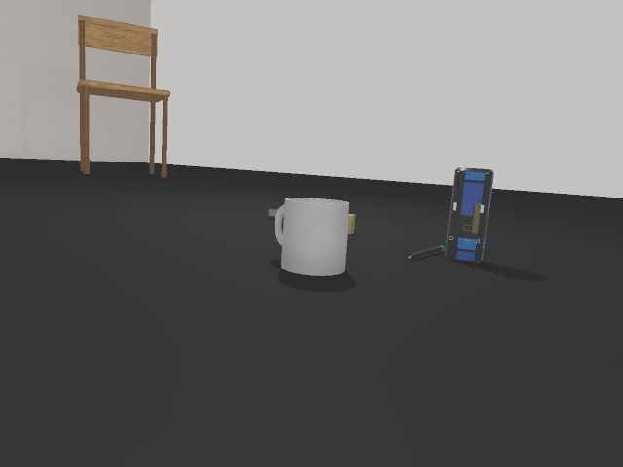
The estimated depth of pixel (x=351, y=242) from the camera is 0.767 meters.
The z-distance from the camera to the mug at (x=312, y=235) is 0.515 meters.
From the viewpoint of this photo, the can at (x=468, y=214) is 0.645 meters away.
Pixel (x=501, y=289) sits 0.517 meters from the camera.
The range from the camera to pixel (x=565, y=234) is 1.085 meters.
In camera coordinates, pixel (x=560, y=328) has a depth of 0.395 meters.
In the depth comparison of pixel (x=128, y=263) and pixel (x=503, y=459), the closer one is pixel (x=503, y=459).
